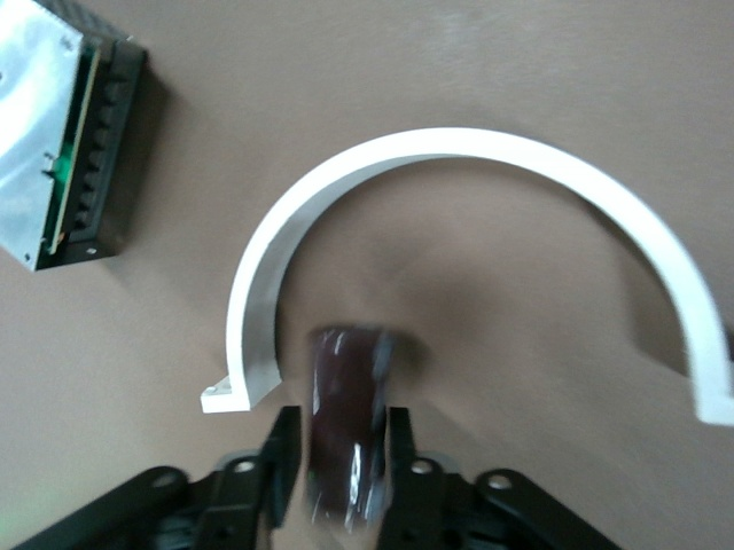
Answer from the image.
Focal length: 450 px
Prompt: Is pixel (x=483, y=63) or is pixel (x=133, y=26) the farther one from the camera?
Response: Pixel (x=133, y=26).

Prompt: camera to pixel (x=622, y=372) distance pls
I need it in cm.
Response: 14.5 centimetres.

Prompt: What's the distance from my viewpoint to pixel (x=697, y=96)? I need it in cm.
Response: 12.1 centimetres.

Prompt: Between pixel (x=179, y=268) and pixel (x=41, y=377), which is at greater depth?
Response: Pixel (x=41, y=377).

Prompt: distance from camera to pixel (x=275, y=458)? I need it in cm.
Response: 12.6 centimetres.

